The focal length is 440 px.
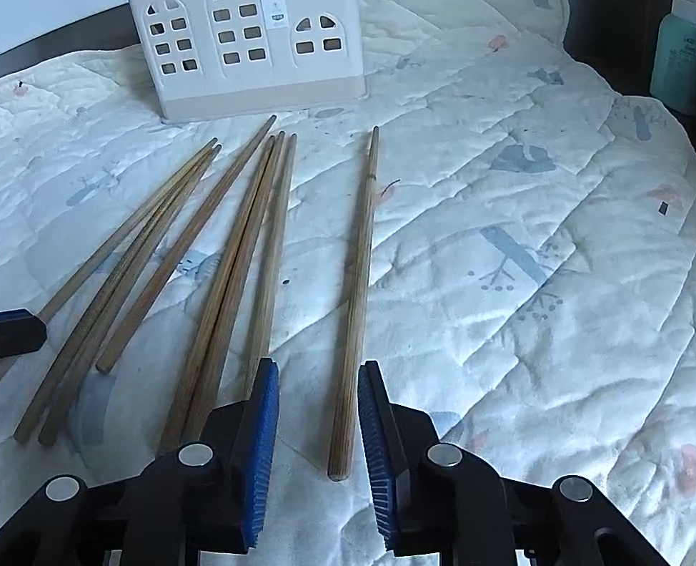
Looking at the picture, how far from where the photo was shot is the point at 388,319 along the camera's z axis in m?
0.183

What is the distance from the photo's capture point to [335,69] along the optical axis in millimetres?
329

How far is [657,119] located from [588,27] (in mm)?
235

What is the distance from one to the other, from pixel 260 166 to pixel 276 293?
0.374 feet

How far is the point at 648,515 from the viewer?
0.354ft

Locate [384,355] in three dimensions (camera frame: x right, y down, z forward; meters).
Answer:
(0.014, 0.028, 0.170)

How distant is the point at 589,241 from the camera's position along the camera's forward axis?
7.96 inches

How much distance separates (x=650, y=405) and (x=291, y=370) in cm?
14.5

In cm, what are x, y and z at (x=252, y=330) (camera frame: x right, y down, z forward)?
(-4.1, 2.1, 18.6)

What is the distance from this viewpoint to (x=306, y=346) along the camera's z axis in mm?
178

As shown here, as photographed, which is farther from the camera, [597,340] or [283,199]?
[283,199]

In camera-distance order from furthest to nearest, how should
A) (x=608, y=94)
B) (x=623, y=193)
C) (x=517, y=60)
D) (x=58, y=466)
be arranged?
(x=517, y=60) → (x=608, y=94) → (x=623, y=193) → (x=58, y=466)

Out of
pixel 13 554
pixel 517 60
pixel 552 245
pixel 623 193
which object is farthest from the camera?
pixel 517 60

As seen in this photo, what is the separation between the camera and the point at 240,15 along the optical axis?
11.43 inches

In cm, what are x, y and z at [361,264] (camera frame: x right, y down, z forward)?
(0.6, -0.8, 20.1)

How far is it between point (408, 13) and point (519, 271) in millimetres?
360

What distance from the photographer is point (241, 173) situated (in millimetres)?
278

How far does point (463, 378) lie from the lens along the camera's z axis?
16.0 cm

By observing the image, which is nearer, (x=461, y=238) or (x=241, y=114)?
(x=461, y=238)

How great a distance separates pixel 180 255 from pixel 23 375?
108mm

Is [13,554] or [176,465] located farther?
[176,465]

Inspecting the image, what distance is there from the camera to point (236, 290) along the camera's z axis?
19.9 cm

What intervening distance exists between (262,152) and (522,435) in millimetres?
243
